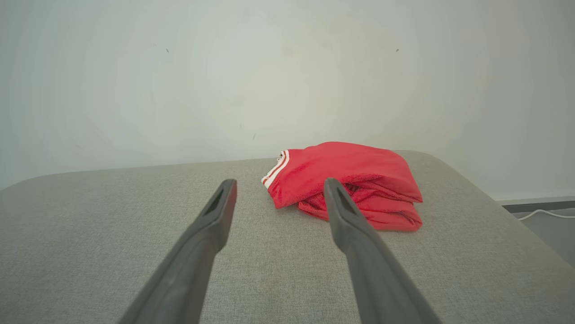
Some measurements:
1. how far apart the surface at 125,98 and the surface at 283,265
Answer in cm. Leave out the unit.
62
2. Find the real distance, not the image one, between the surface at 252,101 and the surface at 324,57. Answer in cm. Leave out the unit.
21
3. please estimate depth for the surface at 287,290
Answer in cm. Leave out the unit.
23
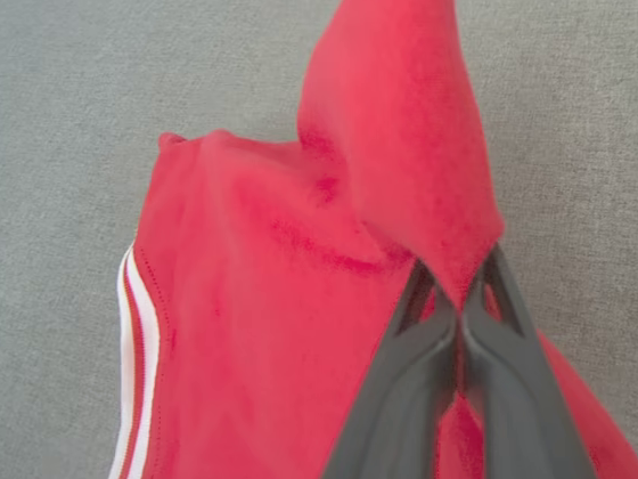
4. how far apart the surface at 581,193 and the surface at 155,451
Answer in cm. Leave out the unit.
19
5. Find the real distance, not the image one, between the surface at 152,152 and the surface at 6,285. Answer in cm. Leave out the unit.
11
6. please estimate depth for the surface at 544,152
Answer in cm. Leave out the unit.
21
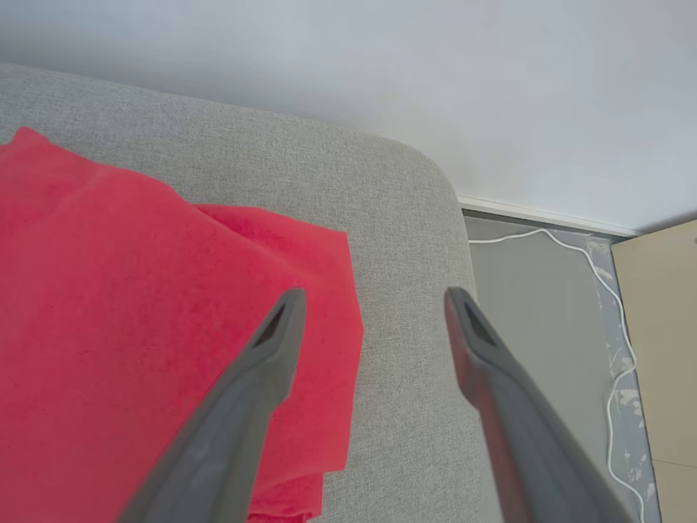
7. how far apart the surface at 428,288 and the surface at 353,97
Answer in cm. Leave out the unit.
23
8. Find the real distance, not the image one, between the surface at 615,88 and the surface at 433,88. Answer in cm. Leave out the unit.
21
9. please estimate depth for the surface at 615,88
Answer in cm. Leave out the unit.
37
